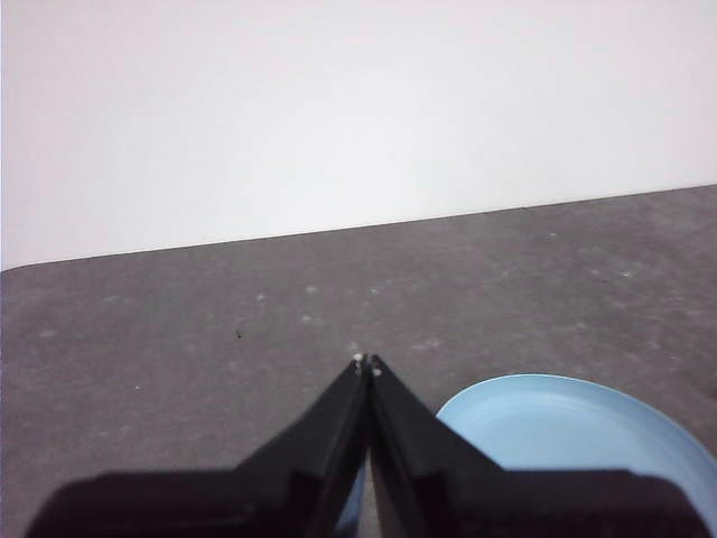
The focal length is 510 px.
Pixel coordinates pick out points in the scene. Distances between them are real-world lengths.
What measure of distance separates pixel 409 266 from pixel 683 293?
344mm

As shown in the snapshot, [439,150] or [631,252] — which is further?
[439,150]

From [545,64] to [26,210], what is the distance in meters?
0.797

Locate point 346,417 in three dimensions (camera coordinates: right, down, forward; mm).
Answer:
(-4, 28, 96)

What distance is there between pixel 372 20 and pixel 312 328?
44.1 cm

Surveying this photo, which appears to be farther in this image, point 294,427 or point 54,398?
point 54,398

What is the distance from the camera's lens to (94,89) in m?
0.667

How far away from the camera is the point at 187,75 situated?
687 millimetres

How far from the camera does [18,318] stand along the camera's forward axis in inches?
24.05

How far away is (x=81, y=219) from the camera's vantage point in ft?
2.426

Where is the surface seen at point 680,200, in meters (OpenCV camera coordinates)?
(0.571, -0.128, 0.933)

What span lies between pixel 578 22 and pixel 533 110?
0.454 feet

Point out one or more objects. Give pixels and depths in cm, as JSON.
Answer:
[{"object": "plate", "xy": [571, 424], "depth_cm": 42.7}]

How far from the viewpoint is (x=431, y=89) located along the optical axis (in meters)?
0.777

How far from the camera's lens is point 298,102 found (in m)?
0.738

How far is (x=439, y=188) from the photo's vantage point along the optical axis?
33.78 inches

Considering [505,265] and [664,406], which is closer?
[664,406]

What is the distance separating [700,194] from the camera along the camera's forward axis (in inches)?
37.63
